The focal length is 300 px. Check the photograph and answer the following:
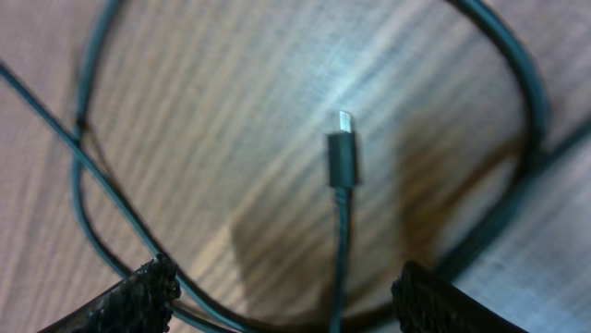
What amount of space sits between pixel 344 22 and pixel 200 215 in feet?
0.338

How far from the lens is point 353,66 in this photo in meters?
0.112

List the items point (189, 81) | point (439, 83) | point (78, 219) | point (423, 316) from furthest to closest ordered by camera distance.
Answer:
point (78, 219) → point (189, 81) → point (439, 83) → point (423, 316)

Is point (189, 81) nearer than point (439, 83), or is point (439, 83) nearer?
point (439, 83)

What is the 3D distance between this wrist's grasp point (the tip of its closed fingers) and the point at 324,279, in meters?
0.035

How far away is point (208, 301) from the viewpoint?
14.4 centimetres

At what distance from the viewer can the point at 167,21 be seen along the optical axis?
5.31 inches

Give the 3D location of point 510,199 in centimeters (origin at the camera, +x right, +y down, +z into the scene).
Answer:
(7.3, 1.2, 10.0)

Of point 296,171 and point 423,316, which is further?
point 296,171

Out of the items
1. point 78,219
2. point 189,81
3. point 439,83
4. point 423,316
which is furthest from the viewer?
point 78,219

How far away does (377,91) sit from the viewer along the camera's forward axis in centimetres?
11.0

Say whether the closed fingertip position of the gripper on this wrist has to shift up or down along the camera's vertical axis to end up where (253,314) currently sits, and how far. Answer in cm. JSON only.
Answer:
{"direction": "down", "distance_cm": 3.3}

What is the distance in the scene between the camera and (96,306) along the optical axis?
63mm

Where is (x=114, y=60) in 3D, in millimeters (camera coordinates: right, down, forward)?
(-88, -51, 147)

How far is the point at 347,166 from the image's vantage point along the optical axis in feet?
0.377

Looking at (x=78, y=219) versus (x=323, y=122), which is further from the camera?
(x=78, y=219)

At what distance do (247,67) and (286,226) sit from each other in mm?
69

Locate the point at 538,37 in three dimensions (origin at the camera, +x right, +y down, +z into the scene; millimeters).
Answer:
(77, -40, 93)

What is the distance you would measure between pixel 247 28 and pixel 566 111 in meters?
0.116

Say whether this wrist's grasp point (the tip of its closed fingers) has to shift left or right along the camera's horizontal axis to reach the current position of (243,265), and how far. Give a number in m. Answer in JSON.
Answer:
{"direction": "left", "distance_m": 0.022}

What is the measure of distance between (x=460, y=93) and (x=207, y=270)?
0.129 meters

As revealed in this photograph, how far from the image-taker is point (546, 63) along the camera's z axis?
0.305 ft

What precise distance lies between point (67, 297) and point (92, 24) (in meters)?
0.152

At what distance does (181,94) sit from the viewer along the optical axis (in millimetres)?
137

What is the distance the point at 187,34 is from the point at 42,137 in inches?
4.31

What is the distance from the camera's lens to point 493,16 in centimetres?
9.6

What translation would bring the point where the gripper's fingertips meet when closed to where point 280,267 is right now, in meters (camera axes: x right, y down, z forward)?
(-0.005, 0.010, 0.035)
